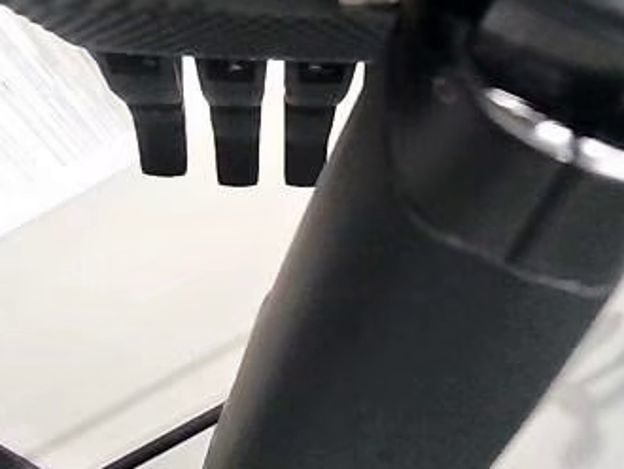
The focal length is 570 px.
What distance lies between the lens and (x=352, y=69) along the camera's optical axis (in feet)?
0.348

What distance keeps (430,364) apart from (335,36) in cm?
4.1

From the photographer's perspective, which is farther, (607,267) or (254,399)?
(254,399)

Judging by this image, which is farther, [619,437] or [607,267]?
[619,437]

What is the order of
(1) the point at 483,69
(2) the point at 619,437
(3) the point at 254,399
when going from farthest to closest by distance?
1. (2) the point at 619,437
2. (3) the point at 254,399
3. (1) the point at 483,69

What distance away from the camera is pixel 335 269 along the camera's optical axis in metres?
0.072

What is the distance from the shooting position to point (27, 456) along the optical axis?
2.698 feet

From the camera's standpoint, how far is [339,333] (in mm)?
73

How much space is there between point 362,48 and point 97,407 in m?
0.857

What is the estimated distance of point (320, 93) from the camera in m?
0.119

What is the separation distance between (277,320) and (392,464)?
0.026 metres

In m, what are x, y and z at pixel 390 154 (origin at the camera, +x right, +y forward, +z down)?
(0.009, 0.063, -0.009)

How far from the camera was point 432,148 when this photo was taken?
5.9cm

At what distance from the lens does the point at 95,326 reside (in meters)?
0.764

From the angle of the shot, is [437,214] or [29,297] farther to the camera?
[29,297]

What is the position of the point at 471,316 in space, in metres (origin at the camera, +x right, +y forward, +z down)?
(0.018, 0.066, 0.009)

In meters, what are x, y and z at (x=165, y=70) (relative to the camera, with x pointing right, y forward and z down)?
(-0.027, 0.105, -0.030)

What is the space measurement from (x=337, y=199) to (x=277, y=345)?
0.025 m

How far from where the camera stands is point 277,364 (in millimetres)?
83

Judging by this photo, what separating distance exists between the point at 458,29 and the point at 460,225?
2.0 cm

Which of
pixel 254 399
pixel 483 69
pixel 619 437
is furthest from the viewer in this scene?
pixel 619 437

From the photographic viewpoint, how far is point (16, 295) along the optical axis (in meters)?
0.724
